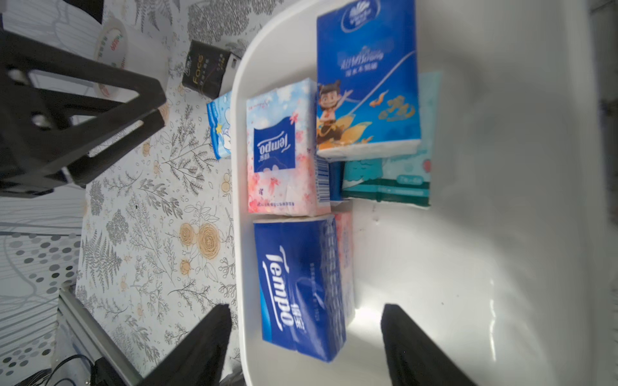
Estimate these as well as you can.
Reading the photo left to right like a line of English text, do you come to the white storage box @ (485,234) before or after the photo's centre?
after
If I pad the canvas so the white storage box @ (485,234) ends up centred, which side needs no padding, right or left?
left
